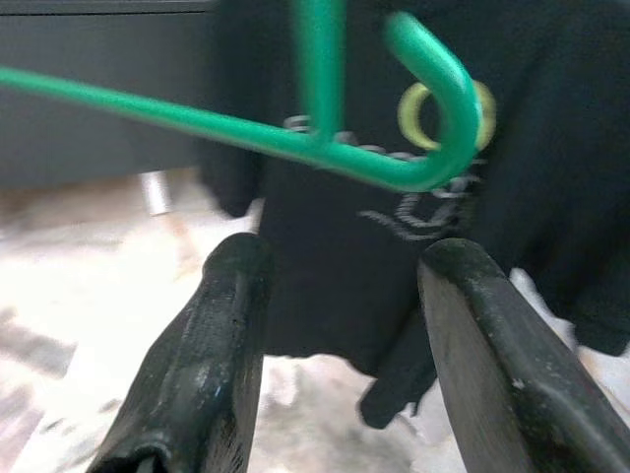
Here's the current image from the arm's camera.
Tell me how far into the scene the spot at pixel (69, 287) sits, measured from the camera. Report lengths in cm. A rough figure will do. Answer in JSON. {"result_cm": 95}
Say which is more distant from the camera: the spot at pixel (7, 158) or the spot at pixel (260, 339). Answer in JSON. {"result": "spot at pixel (7, 158)"}
Out of the spot at pixel (51, 248) and the spot at pixel (425, 265), which one is the farther away? Answer in JSON. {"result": "spot at pixel (51, 248)"}
I'd like to know which is nearer the camera: the spot at pixel (111, 376) or the spot at pixel (579, 370). Answer in JSON. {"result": "spot at pixel (579, 370)"}
